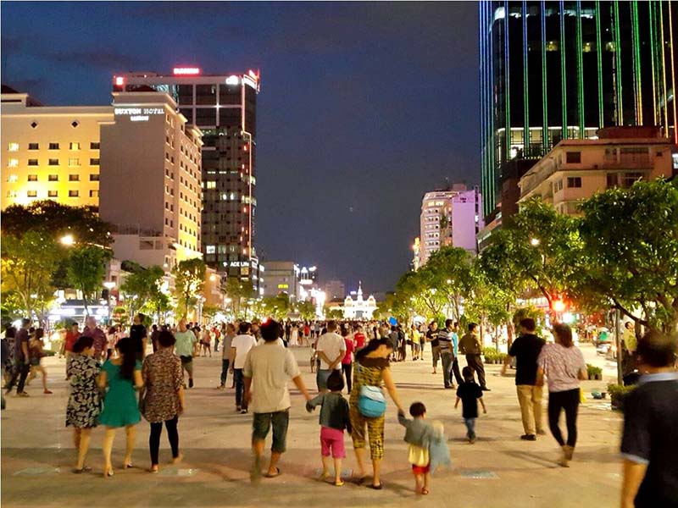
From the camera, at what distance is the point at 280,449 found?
8.19m

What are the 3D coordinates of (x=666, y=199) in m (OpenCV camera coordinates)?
(5.73, -0.96, 12.73)

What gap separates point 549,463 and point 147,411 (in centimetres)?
492

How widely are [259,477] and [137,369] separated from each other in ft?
6.25

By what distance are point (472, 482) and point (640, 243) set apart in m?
6.85

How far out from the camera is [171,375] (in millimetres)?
8578

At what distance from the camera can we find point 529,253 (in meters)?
24.5

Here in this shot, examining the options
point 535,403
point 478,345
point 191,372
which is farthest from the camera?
point 191,372

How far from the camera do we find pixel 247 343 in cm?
1462

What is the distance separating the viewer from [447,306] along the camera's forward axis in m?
52.6

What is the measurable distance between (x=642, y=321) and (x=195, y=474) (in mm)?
8964

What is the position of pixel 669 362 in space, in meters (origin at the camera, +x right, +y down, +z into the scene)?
(1.83, 0.60, 4.02)

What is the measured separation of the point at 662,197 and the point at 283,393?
27.2 ft

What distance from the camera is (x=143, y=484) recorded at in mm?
7906

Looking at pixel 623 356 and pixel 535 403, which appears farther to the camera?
pixel 623 356

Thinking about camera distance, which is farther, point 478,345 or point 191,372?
point 191,372

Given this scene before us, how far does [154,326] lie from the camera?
29250 millimetres

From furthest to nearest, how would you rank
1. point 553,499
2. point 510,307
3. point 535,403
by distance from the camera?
point 510,307 → point 535,403 → point 553,499

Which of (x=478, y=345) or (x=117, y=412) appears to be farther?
(x=478, y=345)

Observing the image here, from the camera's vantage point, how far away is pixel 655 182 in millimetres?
13547

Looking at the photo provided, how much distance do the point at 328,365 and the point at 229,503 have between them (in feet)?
19.5

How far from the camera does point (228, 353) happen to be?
1753 cm

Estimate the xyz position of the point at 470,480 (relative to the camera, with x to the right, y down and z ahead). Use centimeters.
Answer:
(147, 253, 811)
